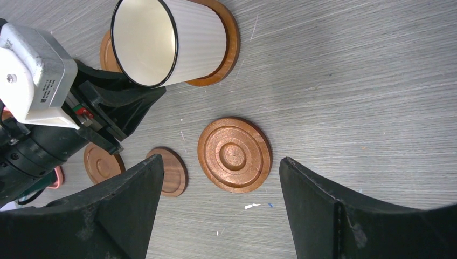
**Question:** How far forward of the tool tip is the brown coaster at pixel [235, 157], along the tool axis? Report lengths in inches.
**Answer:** Around 3.9 inches forward.

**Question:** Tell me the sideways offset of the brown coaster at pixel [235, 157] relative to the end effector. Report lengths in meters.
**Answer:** 0.017 meters to the right to line up with the brown coaster at pixel [235, 157].

